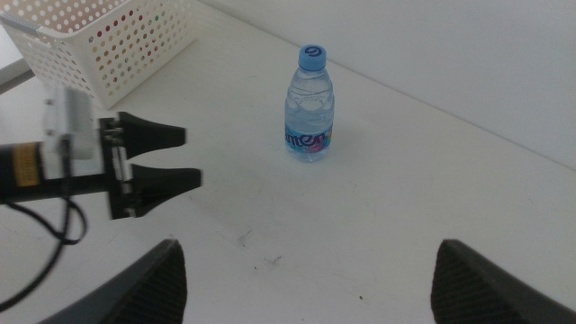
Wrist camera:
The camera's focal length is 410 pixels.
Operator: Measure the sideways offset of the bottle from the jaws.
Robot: Approximately 2.0 cm right.
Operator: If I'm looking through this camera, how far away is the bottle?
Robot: It's 49.0 cm away.
